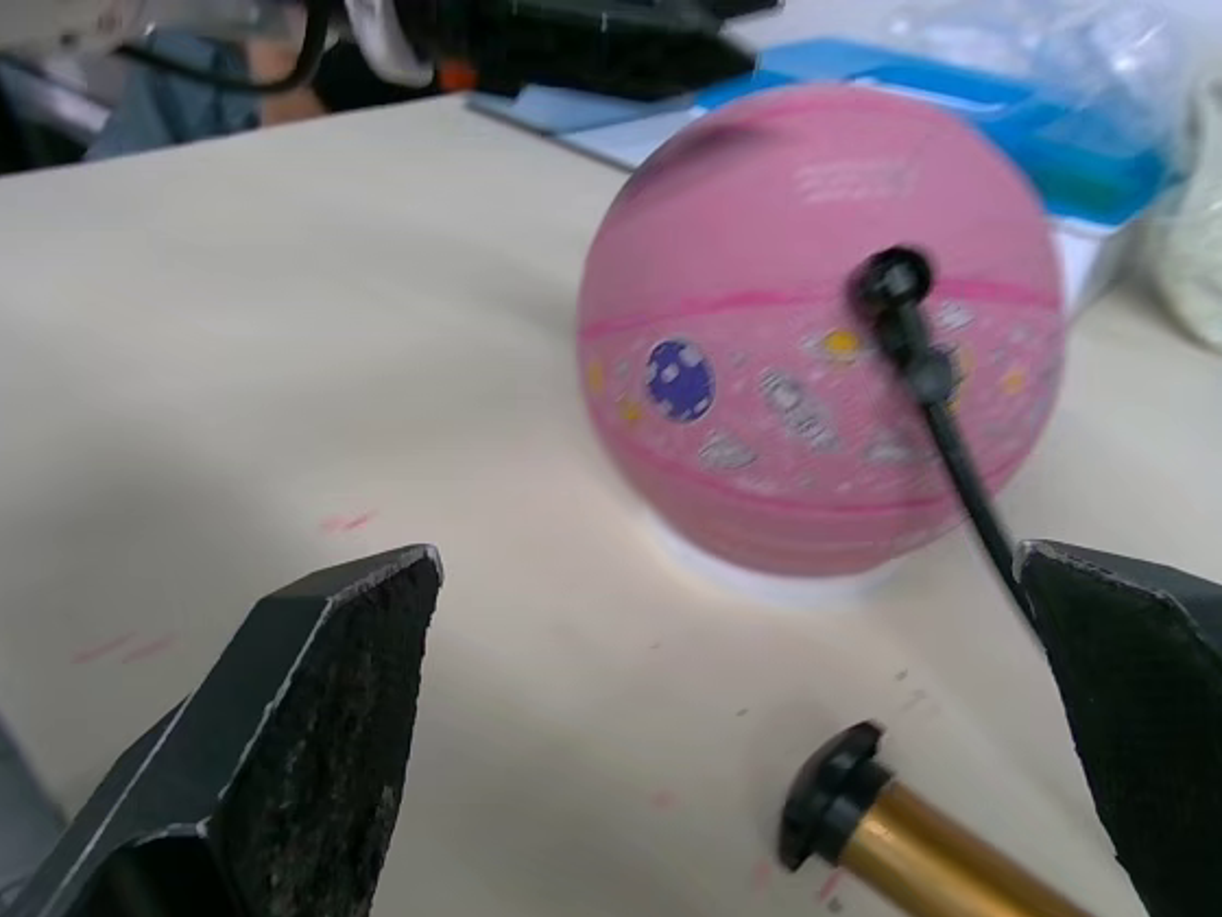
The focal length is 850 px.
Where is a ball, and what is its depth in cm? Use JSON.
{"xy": [745, 402], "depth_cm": 24.2}
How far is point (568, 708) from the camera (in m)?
0.28
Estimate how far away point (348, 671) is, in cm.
7.5
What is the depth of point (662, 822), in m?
0.25
